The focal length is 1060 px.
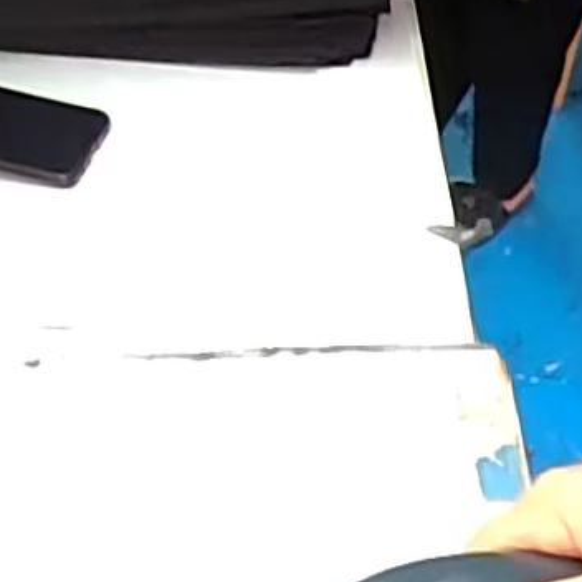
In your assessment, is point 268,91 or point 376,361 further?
point 268,91

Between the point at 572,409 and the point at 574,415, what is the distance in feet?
0.057

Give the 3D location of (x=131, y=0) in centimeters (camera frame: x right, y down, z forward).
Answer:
(-10.8, -19.6, 71.8)

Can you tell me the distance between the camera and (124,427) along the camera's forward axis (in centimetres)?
55.4

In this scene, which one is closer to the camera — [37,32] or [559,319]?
[37,32]

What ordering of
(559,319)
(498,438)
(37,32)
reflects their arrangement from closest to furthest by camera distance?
(498,438), (37,32), (559,319)

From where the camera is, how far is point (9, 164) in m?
0.664

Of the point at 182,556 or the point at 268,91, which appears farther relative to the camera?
the point at 268,91

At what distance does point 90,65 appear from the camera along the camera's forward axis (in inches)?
30.32

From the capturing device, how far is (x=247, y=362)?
553mm

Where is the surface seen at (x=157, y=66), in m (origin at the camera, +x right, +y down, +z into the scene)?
(-0.097, -0.163, 0.769)

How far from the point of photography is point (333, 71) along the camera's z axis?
2.525 feet

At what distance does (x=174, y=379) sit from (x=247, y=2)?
0.973 ft

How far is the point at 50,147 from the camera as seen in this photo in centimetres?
67.4

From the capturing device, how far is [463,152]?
2.271m

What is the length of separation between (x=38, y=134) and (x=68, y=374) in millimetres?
201

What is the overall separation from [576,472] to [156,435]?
261 millimetres

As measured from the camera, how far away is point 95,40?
0.758 metres

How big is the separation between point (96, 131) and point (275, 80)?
142 millimetres

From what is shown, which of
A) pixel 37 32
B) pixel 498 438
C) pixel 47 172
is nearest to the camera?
pixel 498 438

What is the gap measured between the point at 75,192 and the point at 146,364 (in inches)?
6.56

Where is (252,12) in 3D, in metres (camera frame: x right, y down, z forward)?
(-0.027, -0.192, 0.728)

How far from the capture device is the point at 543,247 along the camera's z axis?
1993 millimetres
